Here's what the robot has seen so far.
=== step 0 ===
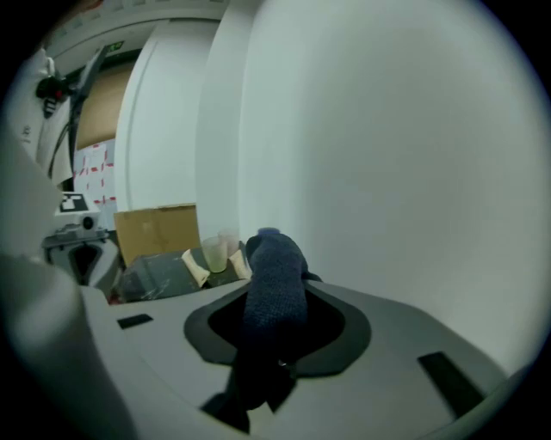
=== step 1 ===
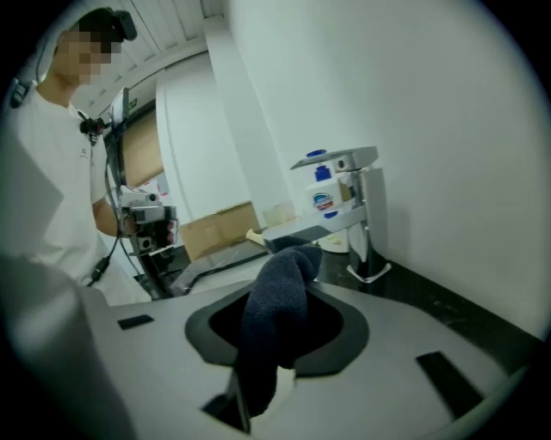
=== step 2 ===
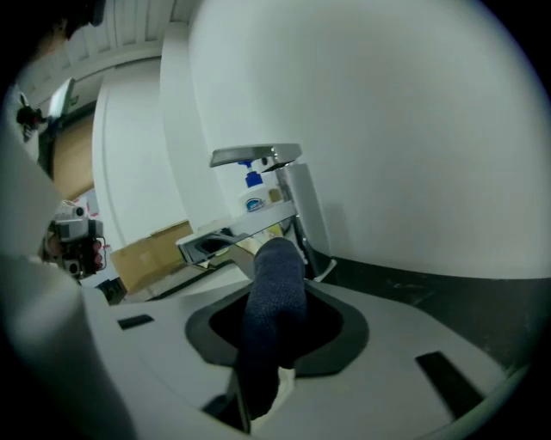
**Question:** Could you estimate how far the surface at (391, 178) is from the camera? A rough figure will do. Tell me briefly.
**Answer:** Approximately 11 cm.

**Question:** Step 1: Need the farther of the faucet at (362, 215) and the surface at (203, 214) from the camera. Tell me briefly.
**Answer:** The surface at (203, 214), it's more distant.

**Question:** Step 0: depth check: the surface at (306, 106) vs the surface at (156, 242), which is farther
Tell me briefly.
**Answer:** the surface at (156, 242)

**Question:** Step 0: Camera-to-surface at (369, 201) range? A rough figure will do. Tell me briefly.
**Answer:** That's 12 cm.

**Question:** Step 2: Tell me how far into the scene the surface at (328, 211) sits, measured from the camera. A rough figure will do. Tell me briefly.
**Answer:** Somewhere near 20 cm.

